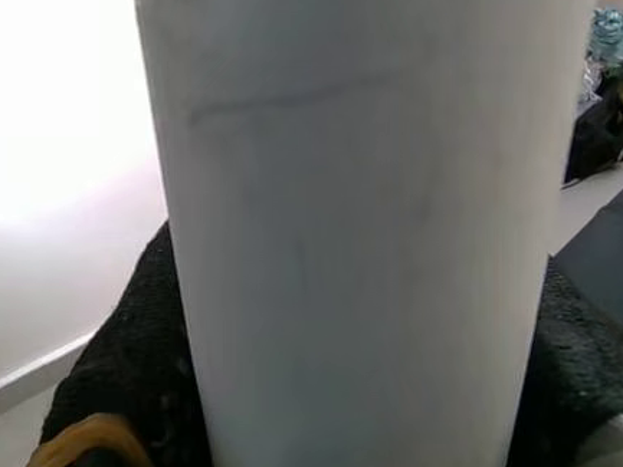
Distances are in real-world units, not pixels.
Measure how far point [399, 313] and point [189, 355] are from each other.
~0.023 m
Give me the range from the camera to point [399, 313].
Its depth is about 0.059 m.
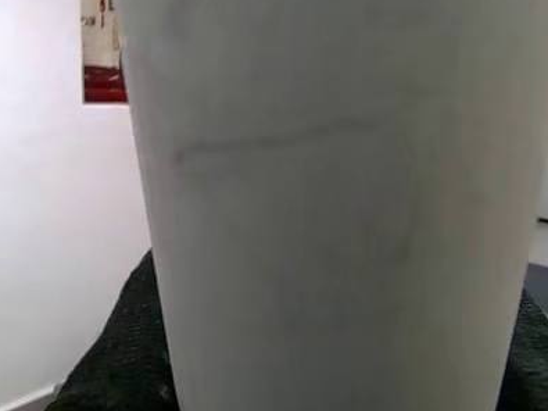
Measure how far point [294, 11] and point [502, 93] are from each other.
~0.022 m
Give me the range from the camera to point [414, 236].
Its depth is about 0.058 m.
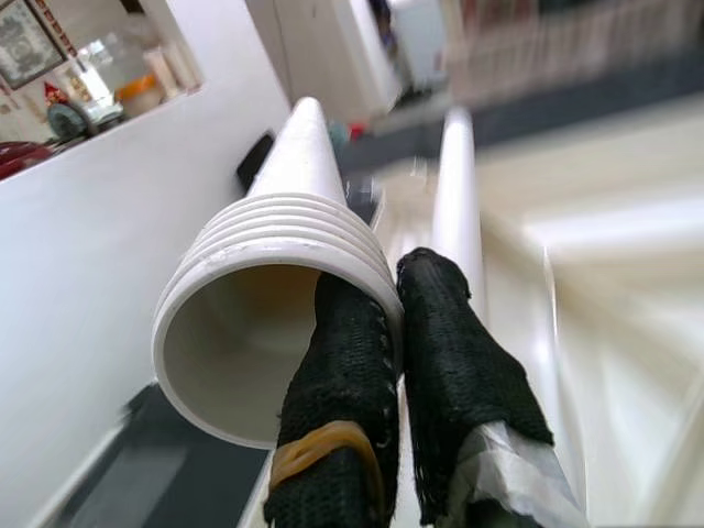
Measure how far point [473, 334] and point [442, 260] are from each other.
~0.025 m
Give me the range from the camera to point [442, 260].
Its depth is about 0.090 m.
